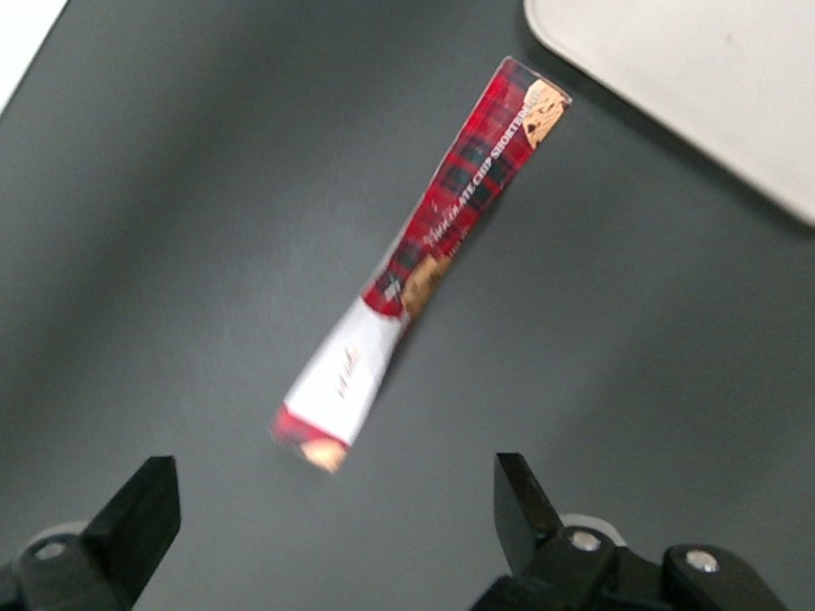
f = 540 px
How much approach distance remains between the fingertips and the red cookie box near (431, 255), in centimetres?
The red cookie box near (431, 255) is 12.3 cm ahead.
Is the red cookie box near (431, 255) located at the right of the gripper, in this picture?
yes
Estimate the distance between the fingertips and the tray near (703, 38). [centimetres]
My estimate: 34.9 cm.
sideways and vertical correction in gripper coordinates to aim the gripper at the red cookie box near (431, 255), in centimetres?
Aligning the claw with the red cookie box near (431, 255) in the tool frame takes 4.3 cm right and 4.7 cm up.
